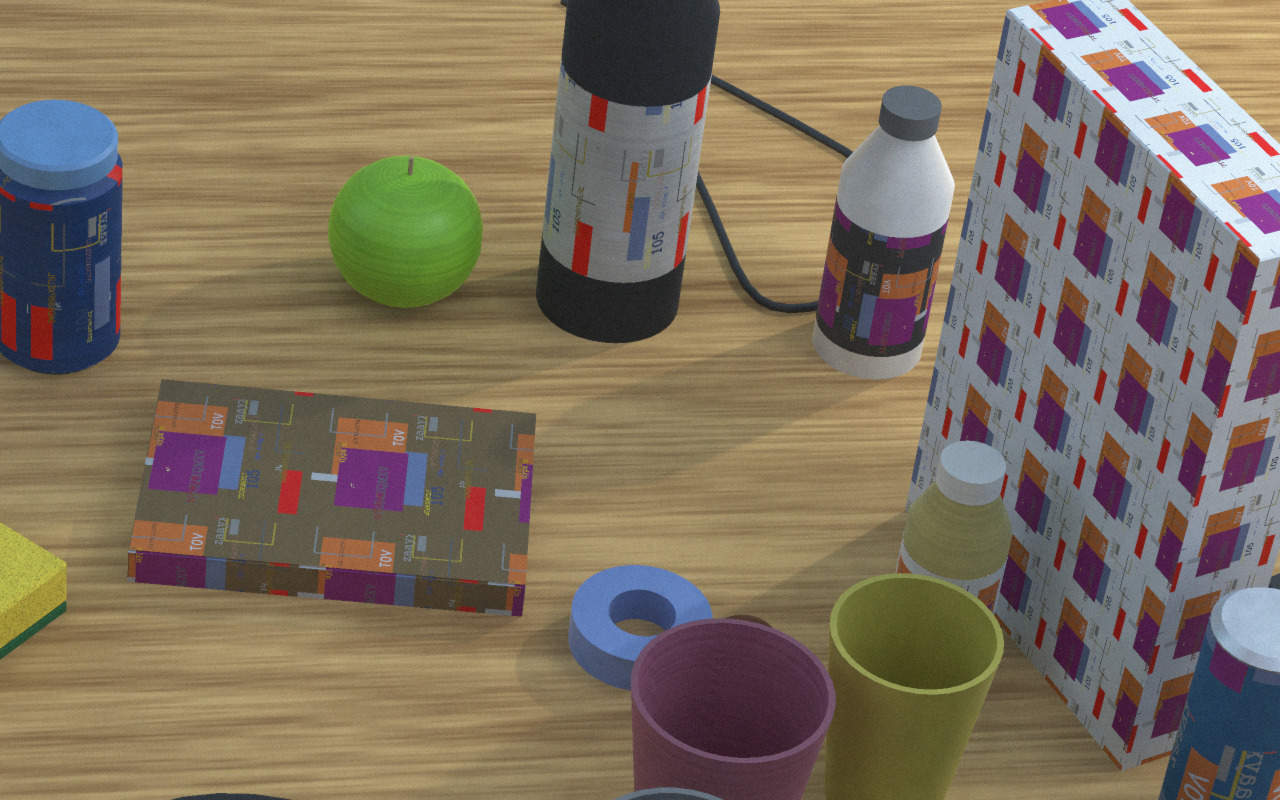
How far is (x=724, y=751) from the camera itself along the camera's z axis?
1560mm

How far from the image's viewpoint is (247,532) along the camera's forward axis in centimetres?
166.0

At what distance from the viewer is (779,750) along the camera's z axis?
5.061 ft

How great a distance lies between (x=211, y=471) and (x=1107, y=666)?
0.437 m

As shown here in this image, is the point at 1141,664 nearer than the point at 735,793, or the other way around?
the point at 735,793

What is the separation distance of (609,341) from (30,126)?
0.323 m

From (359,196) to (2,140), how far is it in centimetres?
19.5

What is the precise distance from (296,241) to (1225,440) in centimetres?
57.7

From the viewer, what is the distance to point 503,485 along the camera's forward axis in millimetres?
1706

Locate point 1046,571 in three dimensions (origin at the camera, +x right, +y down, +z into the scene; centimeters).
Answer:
(19.0, 8.0, 164.4)

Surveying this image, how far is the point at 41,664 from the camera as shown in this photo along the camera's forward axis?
1.606 meters

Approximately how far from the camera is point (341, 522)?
5.488ft

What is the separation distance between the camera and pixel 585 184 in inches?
69.87

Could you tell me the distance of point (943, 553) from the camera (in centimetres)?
159.9

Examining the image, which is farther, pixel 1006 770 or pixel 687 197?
pixel 687 197

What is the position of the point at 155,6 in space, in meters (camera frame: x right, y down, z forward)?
(-0.280, -0.227, 2.029)

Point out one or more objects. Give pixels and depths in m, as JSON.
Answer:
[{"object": "box", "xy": [1116, 358], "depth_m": 1.550}, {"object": "bottle", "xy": [886, 242], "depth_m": 1.776}]

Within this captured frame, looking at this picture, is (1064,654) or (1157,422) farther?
(1064,654)
